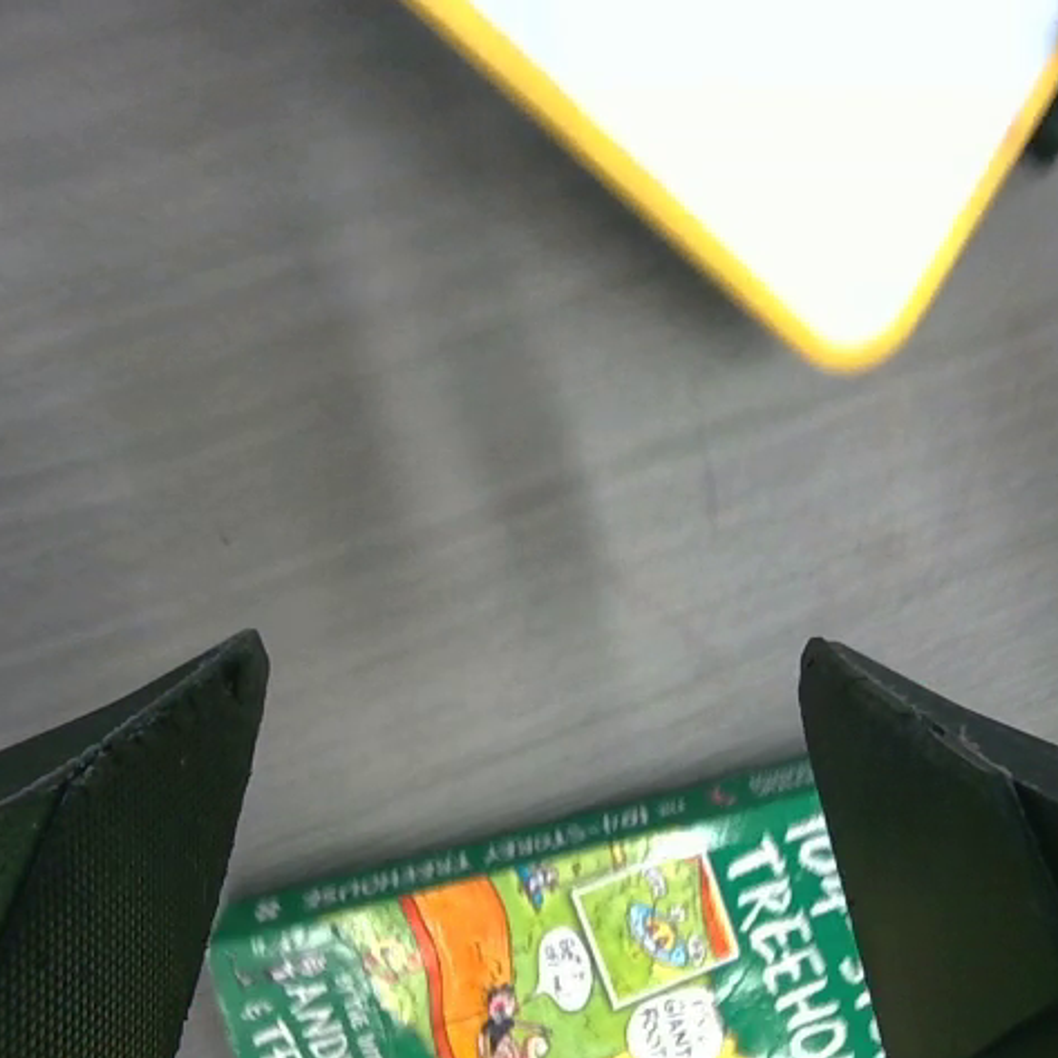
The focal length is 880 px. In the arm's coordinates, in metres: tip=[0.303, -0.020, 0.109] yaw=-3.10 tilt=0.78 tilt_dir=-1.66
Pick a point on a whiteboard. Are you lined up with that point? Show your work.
Whiteboard: at (824, 146)
Spot straight below the gripper: (502, 570)
Offset right in the picture ≈ 0.064 m
Offset up in the picture ≈ 0.097 m
Picture right, in the arm's axes = (cos(yaw), sin(yaw)) = (cos(-3.10), sin(-3.10)) = (-0.999, -0.042)
Picture up, in the arm's axes = (-sin(yaw), cos(yaw)) = (0.042, -0.999)
Move = offset right × picture right + offset up × picture up = 0.064 × (-0.999, -0.042) + 0.097 × (0.042, -0.999) = (-0.060, -0.100) m
Goal = tip + move = (0.303, -0.020) + (-0.060, -0.100) = (0.243, -0.120) m
Distance to move = √((-0.060)² + (-0.100)²) = 0.117 m
Lined up (within 0.02 m)? 0.117 ≥ 0.02, so no
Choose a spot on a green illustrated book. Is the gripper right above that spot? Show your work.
Green illustrated book: at (656, 933)
Spot straight below the gripper: (502, 570)
Offset right in the picture ≈ 0.040 m
Offset up in the picture ≈ -0.099 m
Picture right, in the arm's axes = (cos(yaw), sin(yaw)) = (cos(-3.10), sin(-3.10)) = (-0.999, -0.042)
Picture up, in the arm's axes = (-sin(yaw), cos(yaw)) = (0.042, -0.999)
Move = offset right × picture right + offset up × picture up = 0.040 × (-0.999, -0.042) + (-0.099) × (0.042, -0.999) = (-0.044, 0.097) m
Goal = tip + move = (0.303, -0.020) + (-0.044, 0.097) = (0.259, 0.077) m
Distance to move = √((-0.044)² + 0.097²) = 0.107 m
Lined up (within 0.02 m)? 0.107 ≥ 0.02, so no
